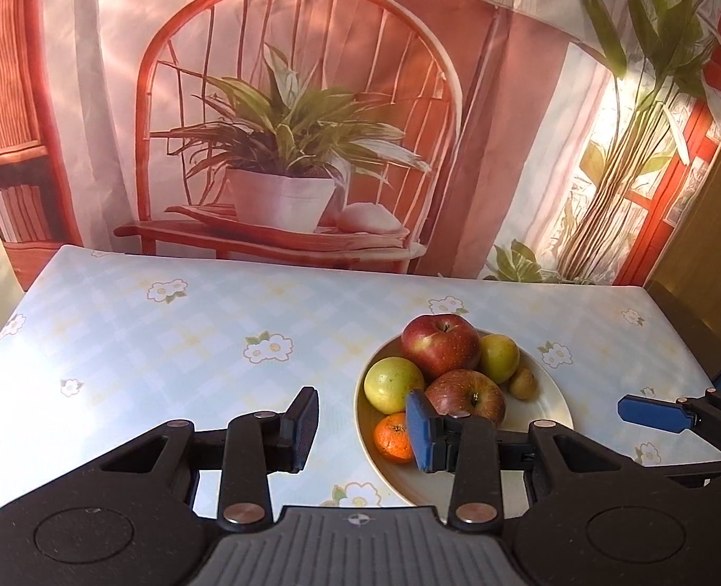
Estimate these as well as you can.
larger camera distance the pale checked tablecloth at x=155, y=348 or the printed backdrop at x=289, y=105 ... the printed backdrop
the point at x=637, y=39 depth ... 35.6 centimeters
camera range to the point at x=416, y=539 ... 5.3 centimeters
